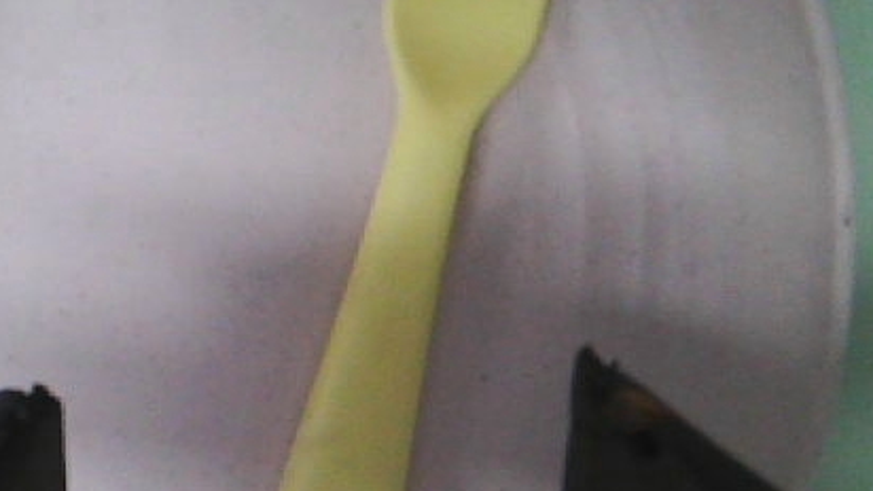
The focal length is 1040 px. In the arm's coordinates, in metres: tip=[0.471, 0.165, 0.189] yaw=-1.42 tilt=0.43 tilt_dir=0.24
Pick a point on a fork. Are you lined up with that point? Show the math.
Fork: pixel (414, 250)
Going straight down, the gripper lands at: (327, 392)
Offset right in the picture ≈ 0.014 m
Offset up in the picture ≈ 0.022 m
Picture right, in the arm's axes = (cos(yaw), sin(yaw)) = (cos(-1.42), sin(-1.42)) = (0.150, -0.989)
Picture up, in the arm's axes = (-sin(yaw), cos(yaw)) = (0.989, 0.150)
Move = offset right * picture right + offset up * picture up = 0.014 * (0.150, -0.989) + 0.022 * (0.989, 0.150) = (0.024, -0.011) m
Target = tip + move = (0.471, 0.165) + (0.024, -0.011) = (0.495, 0.154) m
Length of the move = sqrt(0.024^2 + (-0.011)^2) = 0.026 m
Lined up (within 0.02 m)? 0.026 >= 0.02, so no
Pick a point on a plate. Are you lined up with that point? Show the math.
Plate: pixel (130, 115)
Going straight down, the gripper lands at: (327, 392)
Offset right in the picture ≈ -0.033 m
Offset up in the picture ≈ 0.047 m
Picture right, in the arm's axes = (cos(yaw), sin(yaw)) = (cos(-1.42), sin(-1.42)) = (0.150, -0.989)
Picture up, in the arm's axes = (-sin(yaw), cos(yaw)) = (0.989, 0.150)
Move = offset right * picture right + offset up * picture up = -0.033 * (0.150, -0.989) + 0.047 * (0.989, 0.150) = (0.042, 0.040) m
Target = tip + move = (0.471, 0.165) + (0.042, 0.040) = (0.513, 0.205) m
Length of the move = sqrt(0.042^2 + 0.040^2) = 0.058 m
Lined up (within 0.02 m)? 0.058 >= 0.02, so no
